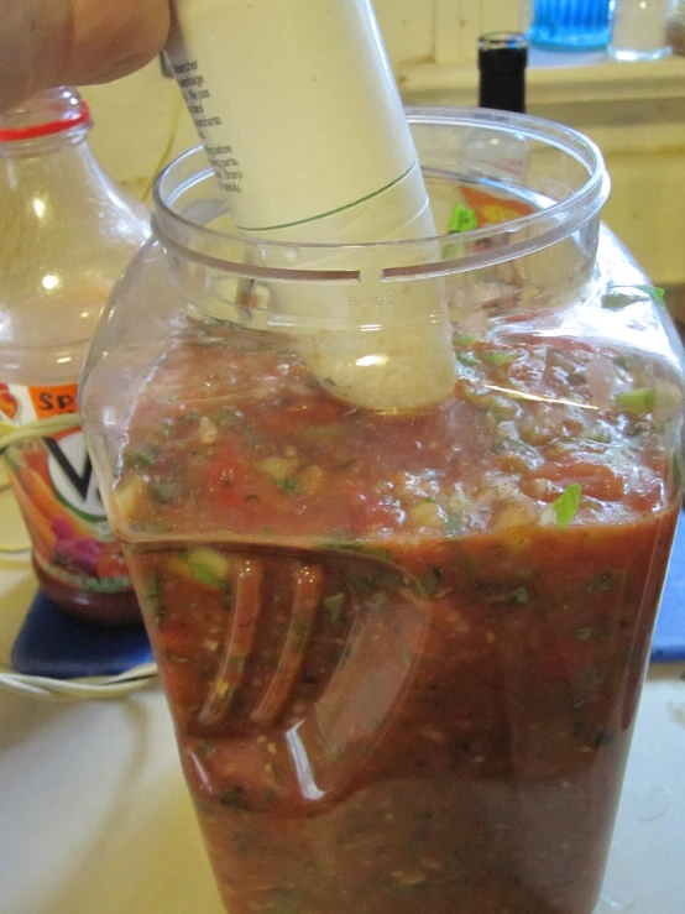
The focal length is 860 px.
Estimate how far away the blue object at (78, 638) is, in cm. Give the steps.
Opposite edges: (22, 622), (153, 661)
Physical size ~ 10.0 cm
Apparent size = sqrt((153 - 22)**2 + (661 - 622)**2) = 137 px
Depth = focal length * physical size / apparent size = 860 * 10.0 / 137 = 62.8 cm
